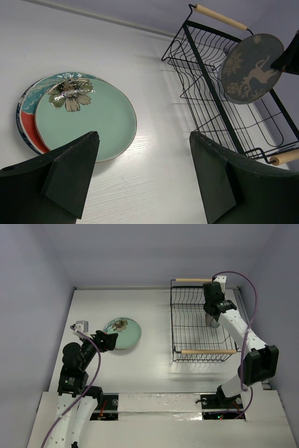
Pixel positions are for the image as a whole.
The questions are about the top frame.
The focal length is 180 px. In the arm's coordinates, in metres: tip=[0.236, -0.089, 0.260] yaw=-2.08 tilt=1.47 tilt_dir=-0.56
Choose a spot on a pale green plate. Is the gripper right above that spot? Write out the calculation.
Pale green plate: at (86, 123)
Spot straight below the gripper: (87, 187)
Offset right in the image ~ -0.027 m
Offset up in the image ~ 0.114 m
Image right, in the arm's axes = (cos(yaw), sin(yaw)) = (cos(-2.08), sin(-2.08)) = (-0.487, -0.873)
Image up, in the arm's axes = (-sin(yaw), cos(yaw)) = (0.873, -0.487)
Move = offset right * image right + offset up * image up = -0.027 * (-0.487, -0.873) + 0.114 * (0.873, -0.487) = (0.113, -0.032) m
Goal = tip + move = (0.236, -0.089) + (0.113, -0.032) = (0.349, -0.121) m
Length of the move = sqrt(0.113**2 + (-0.032)**2) = 0.117 m
Lined up (within 0.02 m)? 0.117 >= 0.02, so no
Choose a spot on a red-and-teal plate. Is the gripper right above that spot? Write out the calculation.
Red-and-teal plate: at (31, 135)
Spot straight below the gripper: (87, 187)
Offset right in the image ~ -0.109 m
Offset up in the image ~ 0.068 m
Image right, in the arm's axes = (cos(yaw), sin(yaw)) = (cos(-2.08), sin(-2.08)) = (-0.487, -0.873)
Image up, in the arm's axes = (-sin(yaw), cos(yaw)) = (0.873, -0.487)
Move = offset right * image right + offset up * image up = -0.109 * (-0.487, -0.873) + 0.068 * (0.873, -0.487) = (0.112, 0.062) m
Goal = tip + move = (0.236, -0.089) + (0.112, 0.062) = (0.348, -0.027) m
Length of the move = sqrt(0.112**2 + 0.062**2) = 0.128 m
Lined up (within 0.02 m)? 0.128 >= 0.02, so no
